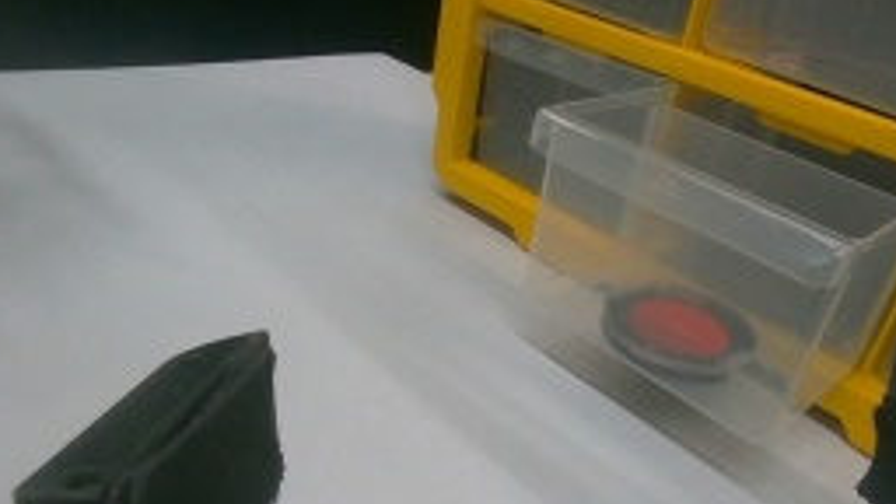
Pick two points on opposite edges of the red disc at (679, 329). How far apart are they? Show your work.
Real span ≈ 2.0 cm
Endpoints: (679, 299), (679, 355)
Span in pixels = 355 - 299 = 56 px
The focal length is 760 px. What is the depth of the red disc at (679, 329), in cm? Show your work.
Depth = focal length × real span / span in pixels = 760 × 2.0 / 56 = 27.1 cm
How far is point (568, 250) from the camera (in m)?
0.29
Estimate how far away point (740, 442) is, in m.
0.30
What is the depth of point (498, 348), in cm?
32.4
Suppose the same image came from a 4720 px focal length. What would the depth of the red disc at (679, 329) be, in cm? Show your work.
Depth = focal length × real span / span in pixels = 4720 × 2.0 / 56 = 168.6 cm
